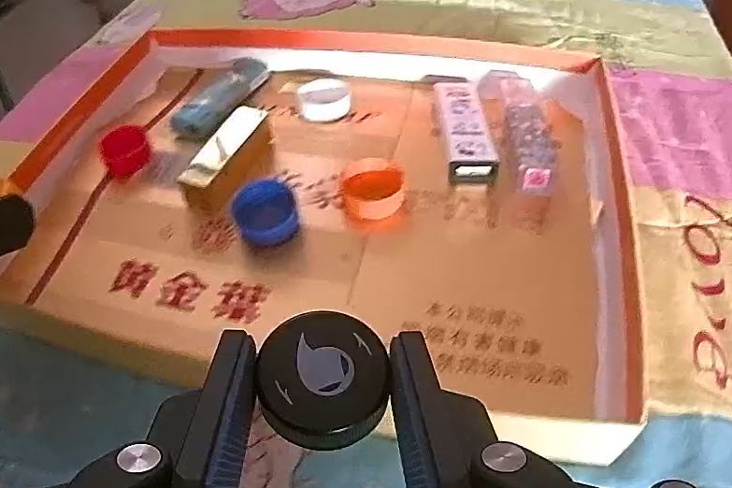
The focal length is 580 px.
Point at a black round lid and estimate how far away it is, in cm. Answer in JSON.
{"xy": [324, 369], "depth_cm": 11.6}
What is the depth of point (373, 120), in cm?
32.7
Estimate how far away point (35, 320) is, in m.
0.216
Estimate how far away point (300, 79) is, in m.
0.364
